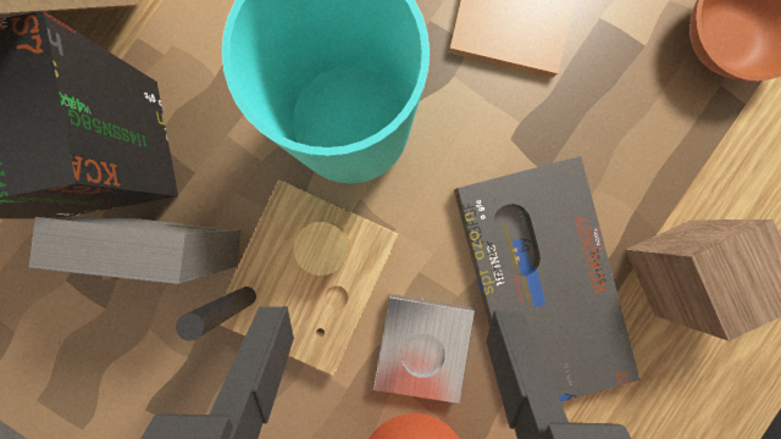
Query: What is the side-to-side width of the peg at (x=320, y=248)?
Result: ~31 mm.
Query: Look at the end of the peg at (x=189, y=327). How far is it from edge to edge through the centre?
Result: ~12 mm.
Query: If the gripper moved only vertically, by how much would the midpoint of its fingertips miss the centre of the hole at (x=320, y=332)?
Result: ~53 mm.
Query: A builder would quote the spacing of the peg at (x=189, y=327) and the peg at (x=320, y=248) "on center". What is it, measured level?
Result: ~59 mm.
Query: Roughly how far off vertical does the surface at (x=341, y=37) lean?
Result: ~0°.
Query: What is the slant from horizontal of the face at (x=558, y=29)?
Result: ~0°.
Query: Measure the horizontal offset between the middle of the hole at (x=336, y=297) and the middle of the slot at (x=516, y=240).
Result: ~121 mm.
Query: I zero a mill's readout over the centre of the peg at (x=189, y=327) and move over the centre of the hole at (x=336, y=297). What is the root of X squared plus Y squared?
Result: ~56 mm.
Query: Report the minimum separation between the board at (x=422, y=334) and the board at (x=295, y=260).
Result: ~11 mm.
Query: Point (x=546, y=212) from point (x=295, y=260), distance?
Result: ~163 mm.
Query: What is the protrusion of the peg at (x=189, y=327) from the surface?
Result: ~62 mm.
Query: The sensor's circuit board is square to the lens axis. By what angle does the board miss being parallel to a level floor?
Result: ~1°.
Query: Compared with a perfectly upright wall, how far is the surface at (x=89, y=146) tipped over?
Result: ~0°.
